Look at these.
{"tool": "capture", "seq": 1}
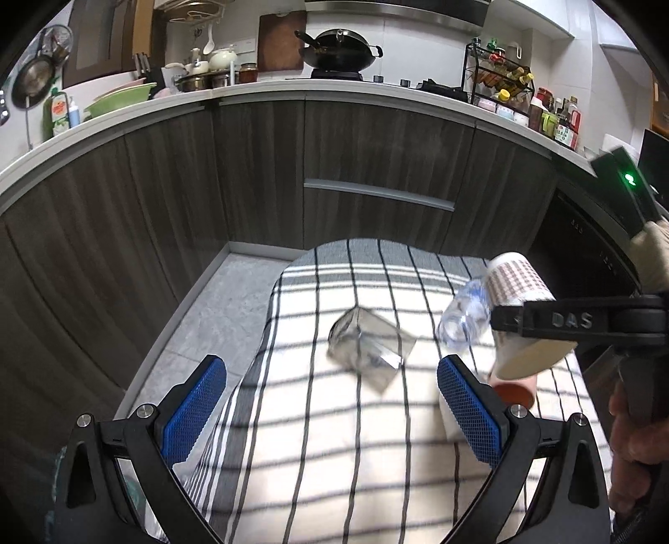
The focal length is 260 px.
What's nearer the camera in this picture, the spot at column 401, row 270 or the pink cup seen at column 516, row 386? the pink cup seen at column 516, row 386
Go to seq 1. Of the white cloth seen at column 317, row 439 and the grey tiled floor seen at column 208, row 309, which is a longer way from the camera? the grey tiled floor
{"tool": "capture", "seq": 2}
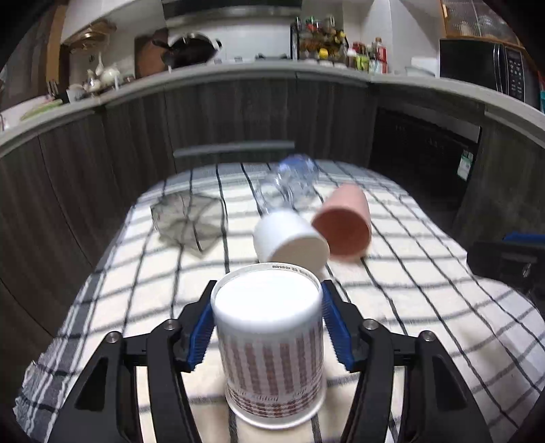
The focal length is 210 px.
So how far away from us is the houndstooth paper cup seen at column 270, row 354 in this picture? 8.1 centimetres
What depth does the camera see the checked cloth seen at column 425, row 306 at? 18.2 centimetres
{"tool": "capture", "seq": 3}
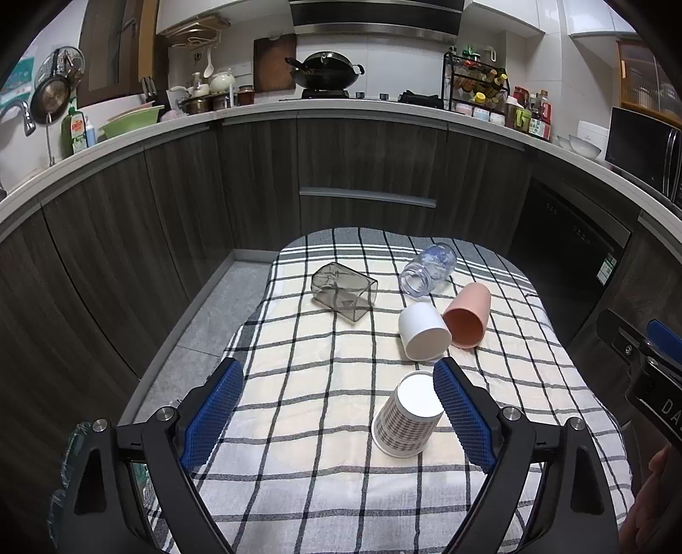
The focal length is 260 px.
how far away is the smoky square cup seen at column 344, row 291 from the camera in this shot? 40.5 centimetres
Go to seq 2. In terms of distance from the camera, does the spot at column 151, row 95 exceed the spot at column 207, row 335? yes
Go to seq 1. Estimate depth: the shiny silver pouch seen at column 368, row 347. 29.3 centimetres
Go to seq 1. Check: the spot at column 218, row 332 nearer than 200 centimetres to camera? yes
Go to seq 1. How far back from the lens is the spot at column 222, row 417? 25.7 centimetres
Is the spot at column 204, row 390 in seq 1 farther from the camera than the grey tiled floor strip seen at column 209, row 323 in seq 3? no
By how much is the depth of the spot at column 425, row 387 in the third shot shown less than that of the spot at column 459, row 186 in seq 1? 60.8 centimetres
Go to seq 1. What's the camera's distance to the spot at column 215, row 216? 103.9 centimetres
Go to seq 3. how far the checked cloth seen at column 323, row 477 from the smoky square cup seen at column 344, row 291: 26.6 centimetres
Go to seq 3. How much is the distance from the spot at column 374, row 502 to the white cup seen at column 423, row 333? 21.8 centimetres
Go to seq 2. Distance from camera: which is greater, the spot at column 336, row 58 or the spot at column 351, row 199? the spot at column 336, row 58
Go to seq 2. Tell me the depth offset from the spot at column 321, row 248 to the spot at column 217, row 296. -10.2 centimetres
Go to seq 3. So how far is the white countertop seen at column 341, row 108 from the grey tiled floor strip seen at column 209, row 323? 104.3 centimetres
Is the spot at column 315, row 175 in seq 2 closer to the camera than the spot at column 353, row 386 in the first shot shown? no
